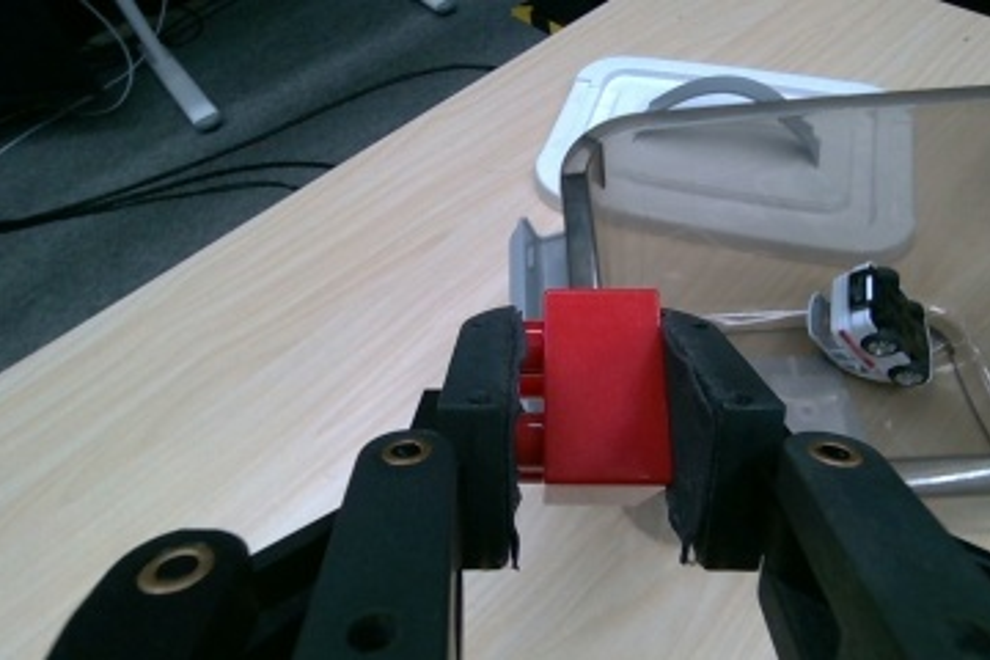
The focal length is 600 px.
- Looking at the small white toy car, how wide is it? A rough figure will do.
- 6 cm
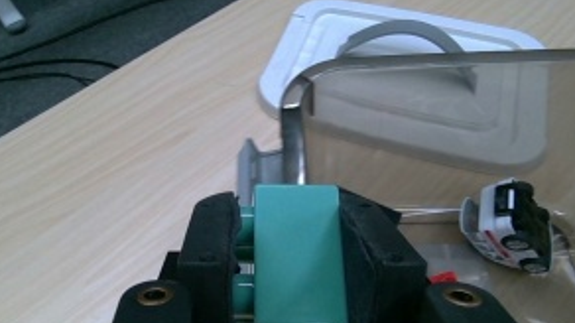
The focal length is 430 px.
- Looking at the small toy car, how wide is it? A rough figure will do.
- 6 cm
